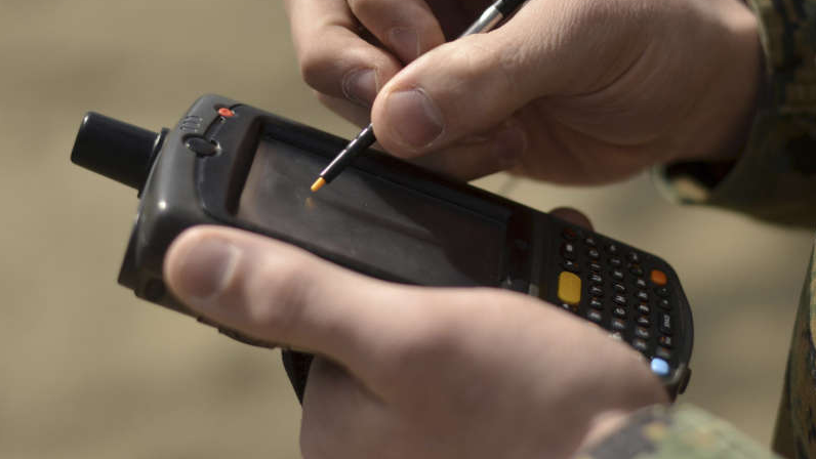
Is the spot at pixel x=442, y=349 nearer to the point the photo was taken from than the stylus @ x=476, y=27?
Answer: Yes.
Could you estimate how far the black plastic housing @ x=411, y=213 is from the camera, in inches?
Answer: 14.9 in.
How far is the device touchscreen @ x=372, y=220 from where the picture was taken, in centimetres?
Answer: 37.0 cm.
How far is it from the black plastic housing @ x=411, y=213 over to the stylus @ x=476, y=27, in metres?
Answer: 0.065 m.
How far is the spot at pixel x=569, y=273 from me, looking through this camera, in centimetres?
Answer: 37.9 cm.
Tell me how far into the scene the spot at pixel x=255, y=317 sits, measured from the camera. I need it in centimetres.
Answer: 31.5 cm.
